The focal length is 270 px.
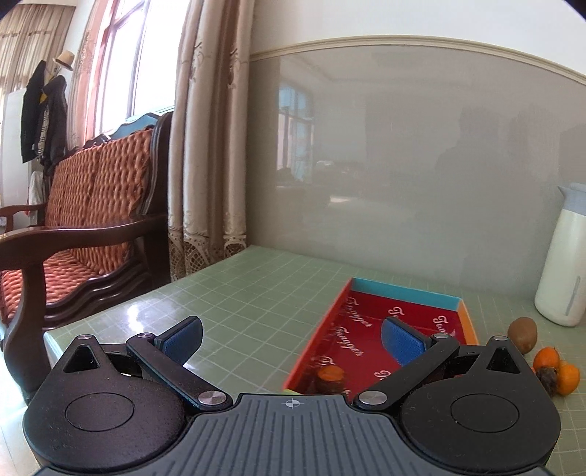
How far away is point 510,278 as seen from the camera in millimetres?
445

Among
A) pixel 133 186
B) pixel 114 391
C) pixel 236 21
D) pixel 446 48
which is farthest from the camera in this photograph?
pixel 133 186

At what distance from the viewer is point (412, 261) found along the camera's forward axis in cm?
54.9

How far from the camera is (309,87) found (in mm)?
567

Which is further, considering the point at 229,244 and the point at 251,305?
the point at 229,244

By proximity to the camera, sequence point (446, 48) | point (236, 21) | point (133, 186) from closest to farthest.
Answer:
1. point (446, 48)
2. point (236, 21)
3. point (133, 186)

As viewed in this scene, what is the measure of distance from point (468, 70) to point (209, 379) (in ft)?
2.273

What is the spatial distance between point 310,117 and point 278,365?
540 millimetres

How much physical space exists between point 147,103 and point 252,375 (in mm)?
1284

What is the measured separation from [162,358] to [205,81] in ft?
2.159

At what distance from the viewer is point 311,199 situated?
633 mm

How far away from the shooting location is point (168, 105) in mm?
924

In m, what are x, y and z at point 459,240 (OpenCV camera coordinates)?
(0.345, -0.027, 0.492)

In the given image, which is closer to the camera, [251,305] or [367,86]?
[251,305]

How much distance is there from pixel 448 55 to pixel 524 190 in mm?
324

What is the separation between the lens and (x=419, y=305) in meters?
0.341

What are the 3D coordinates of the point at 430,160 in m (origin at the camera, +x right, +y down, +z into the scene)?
(0.281, -0.189, 0.485)

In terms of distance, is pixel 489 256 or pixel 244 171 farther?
pixel 244 171

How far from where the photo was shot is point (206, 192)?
0.628 meters

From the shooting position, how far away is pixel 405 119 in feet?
1.603

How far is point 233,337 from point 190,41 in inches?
27.69

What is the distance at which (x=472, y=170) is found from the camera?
447mm

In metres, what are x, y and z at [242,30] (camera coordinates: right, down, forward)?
(-0.129, -0.567, 0.517)
